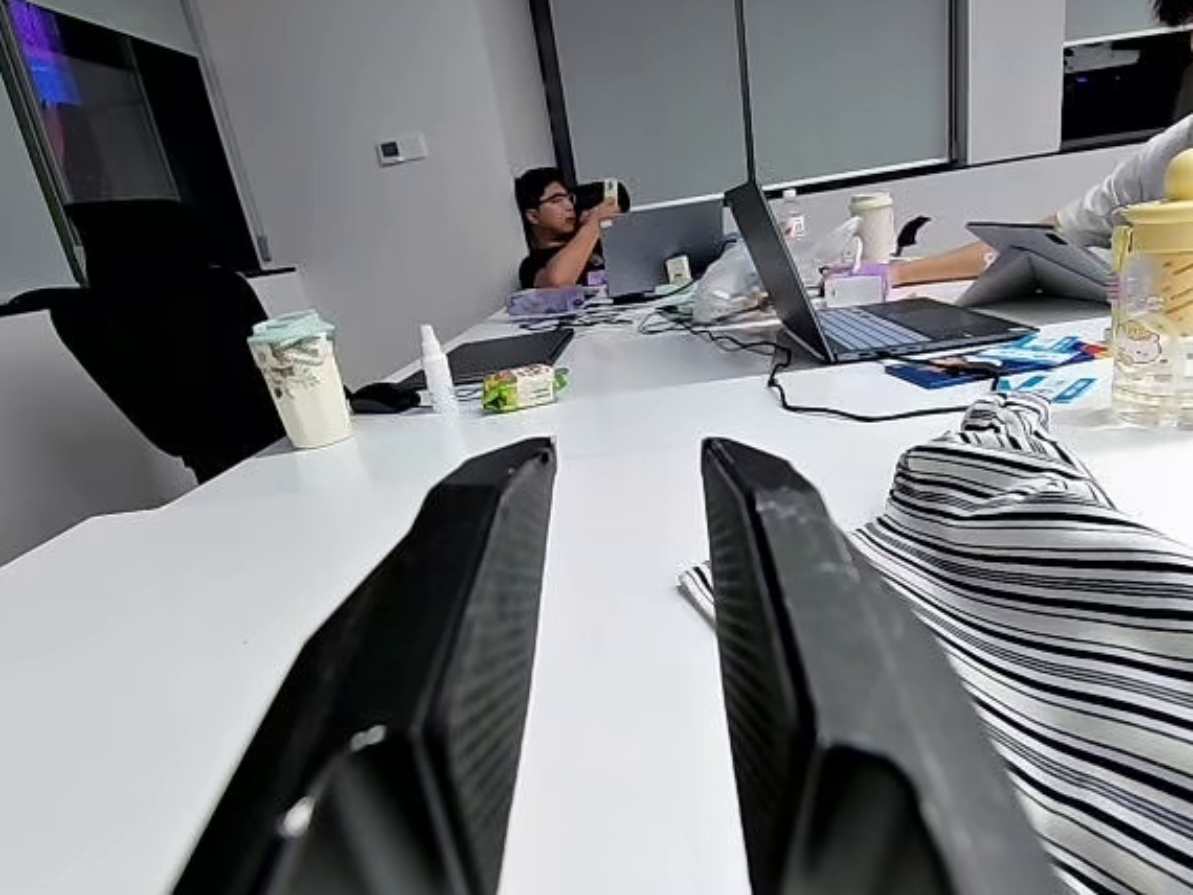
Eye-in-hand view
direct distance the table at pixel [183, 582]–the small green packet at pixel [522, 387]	384mm
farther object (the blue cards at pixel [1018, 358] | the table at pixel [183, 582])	The blue cards
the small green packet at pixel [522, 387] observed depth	760mm
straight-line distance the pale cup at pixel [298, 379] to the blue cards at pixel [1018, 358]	766mm
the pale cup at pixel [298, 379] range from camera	685mm
